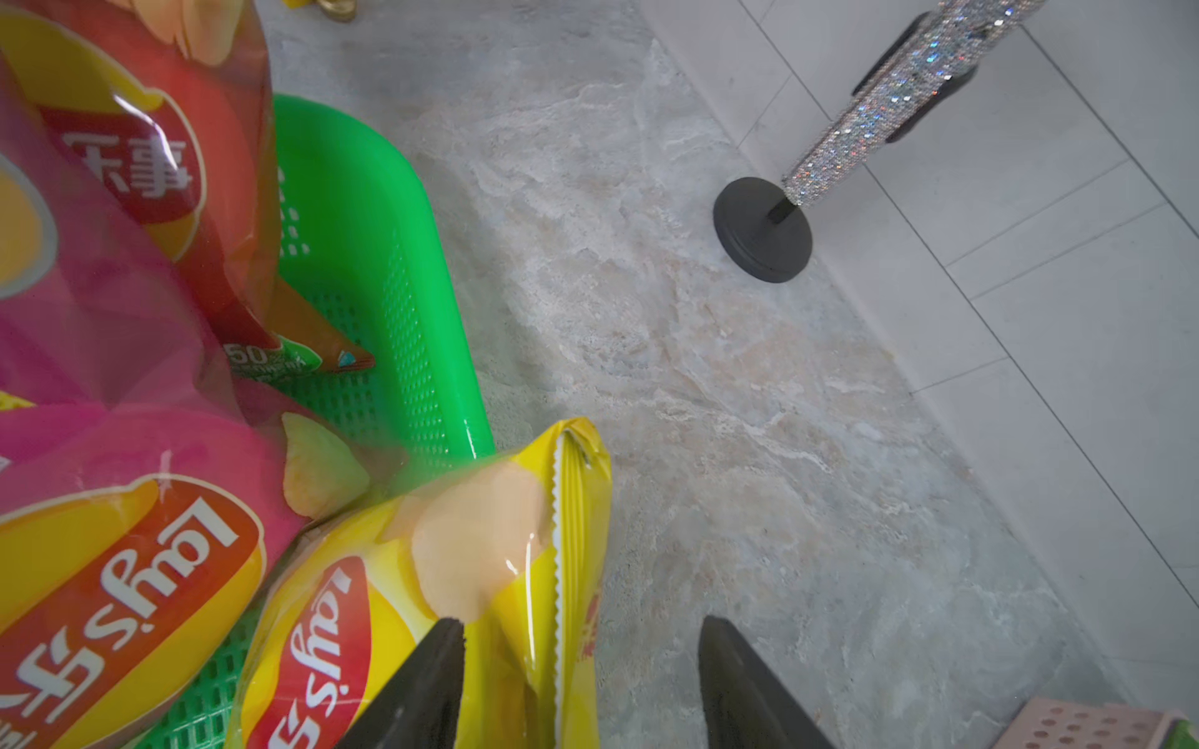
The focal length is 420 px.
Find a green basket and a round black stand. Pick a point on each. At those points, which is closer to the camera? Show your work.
Green basket: at (360, 253), depth ≈ 25.4 cm
Round black stand: at (764, 230), depth ≈ 42.3 cm
Depths: 25.4 < 42.3
Answer: green basket
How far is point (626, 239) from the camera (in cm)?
39.0
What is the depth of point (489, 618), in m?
0.103
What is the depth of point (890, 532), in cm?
36.8
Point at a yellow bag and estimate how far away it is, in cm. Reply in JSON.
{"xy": [481, 550], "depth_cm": 10.9}
